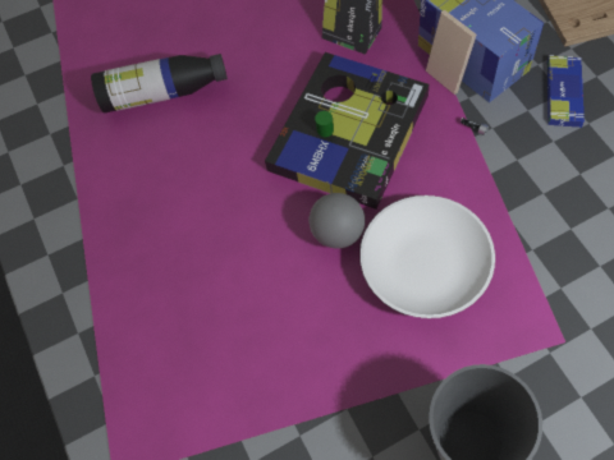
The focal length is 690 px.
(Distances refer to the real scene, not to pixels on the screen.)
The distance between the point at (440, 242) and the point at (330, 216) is 0.12 meters.
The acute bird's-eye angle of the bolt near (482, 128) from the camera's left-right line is 31 degrees.
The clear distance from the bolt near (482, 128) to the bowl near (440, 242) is 0.11 meters.
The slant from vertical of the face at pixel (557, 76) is 88 degrees.
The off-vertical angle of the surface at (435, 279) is 90 degrees.
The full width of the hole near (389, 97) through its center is 0.02 meters.
